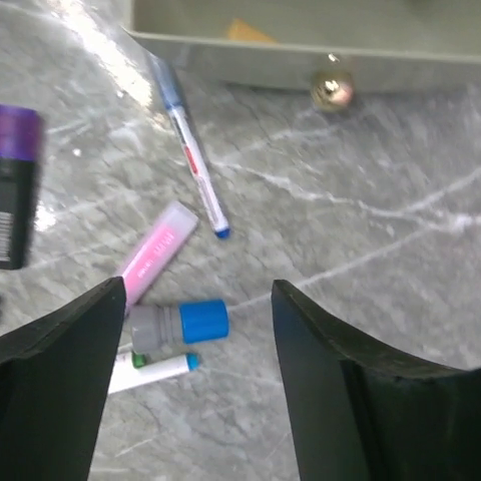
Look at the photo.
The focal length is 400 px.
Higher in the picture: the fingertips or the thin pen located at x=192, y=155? The thin pen located at x=192, y=155
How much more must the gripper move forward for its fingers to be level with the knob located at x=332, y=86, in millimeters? Approx. 116 mm
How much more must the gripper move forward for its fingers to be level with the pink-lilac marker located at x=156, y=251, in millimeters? Approx. 81 mm
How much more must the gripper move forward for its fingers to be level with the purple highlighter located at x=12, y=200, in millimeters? Approx. 97 mm
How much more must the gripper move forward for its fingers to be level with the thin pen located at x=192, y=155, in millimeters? Approx. 128 mm
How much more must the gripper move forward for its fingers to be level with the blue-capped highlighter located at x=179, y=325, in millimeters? Approx. 41 mm
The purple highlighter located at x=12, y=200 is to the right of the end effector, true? Nope
